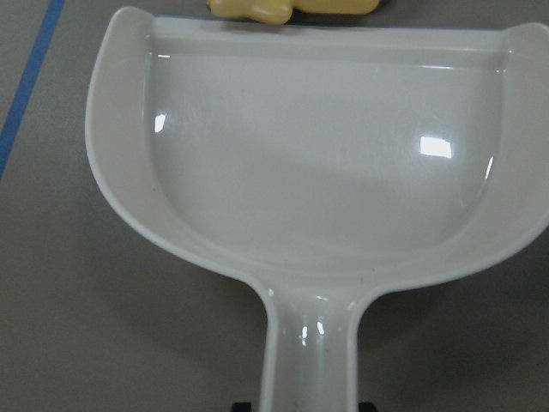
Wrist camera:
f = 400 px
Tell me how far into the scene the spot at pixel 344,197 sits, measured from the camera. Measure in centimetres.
I'd estimate 20.7 cm.
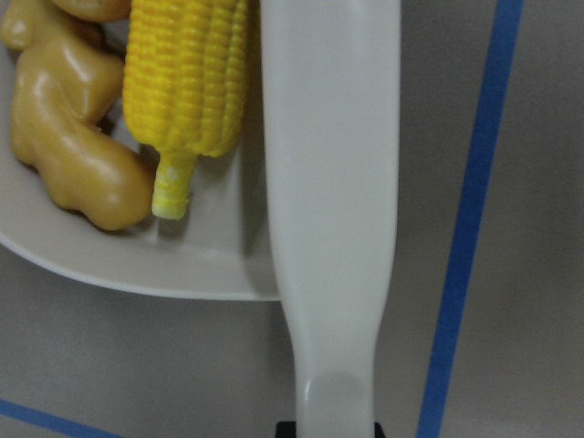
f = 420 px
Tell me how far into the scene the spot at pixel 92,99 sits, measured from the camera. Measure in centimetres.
I'd estimate 18.8 cm.
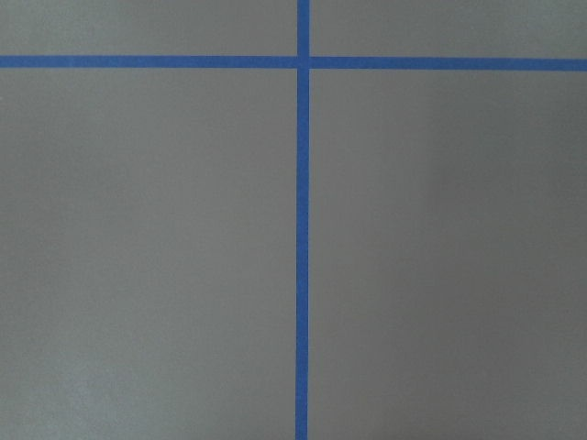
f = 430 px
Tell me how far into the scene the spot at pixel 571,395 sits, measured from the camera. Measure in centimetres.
I'd estimate 34.4 cm.
